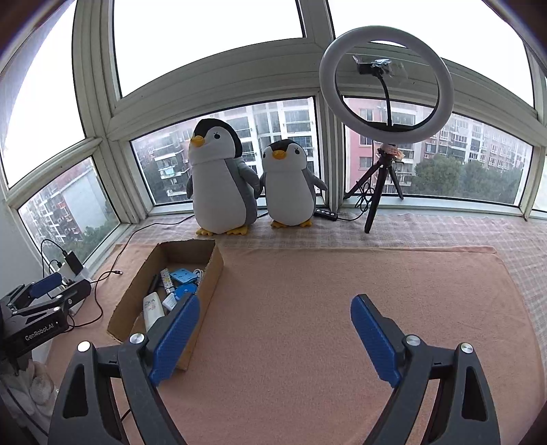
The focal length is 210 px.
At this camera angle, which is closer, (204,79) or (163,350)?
(163,350)

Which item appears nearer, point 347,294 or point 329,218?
point 347,294

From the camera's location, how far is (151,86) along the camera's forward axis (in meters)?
0.402

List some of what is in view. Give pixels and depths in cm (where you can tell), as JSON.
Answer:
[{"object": "pink mat", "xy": [324, 307], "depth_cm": 34.2}, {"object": "ring light", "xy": [386, 85]}]

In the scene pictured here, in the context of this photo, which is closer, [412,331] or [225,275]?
[412,331]

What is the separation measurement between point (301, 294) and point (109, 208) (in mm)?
751

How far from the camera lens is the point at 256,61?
13.48 inches

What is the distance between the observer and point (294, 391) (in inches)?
9.33

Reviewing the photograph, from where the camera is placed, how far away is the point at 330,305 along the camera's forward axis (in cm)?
34.4

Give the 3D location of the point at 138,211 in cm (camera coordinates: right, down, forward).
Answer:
(-52.6, -10.2, 69.3)

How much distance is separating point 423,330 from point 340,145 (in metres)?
0.441

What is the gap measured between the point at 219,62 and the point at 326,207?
0.485 m

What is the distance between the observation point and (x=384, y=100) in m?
0.388

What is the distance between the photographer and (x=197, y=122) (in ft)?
1.712

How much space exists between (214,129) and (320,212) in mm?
348

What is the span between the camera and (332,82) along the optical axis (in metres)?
0.298

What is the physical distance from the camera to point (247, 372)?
0.269m

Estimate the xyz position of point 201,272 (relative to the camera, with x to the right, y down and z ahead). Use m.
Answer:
(-0.153, 0.073, 0.420)
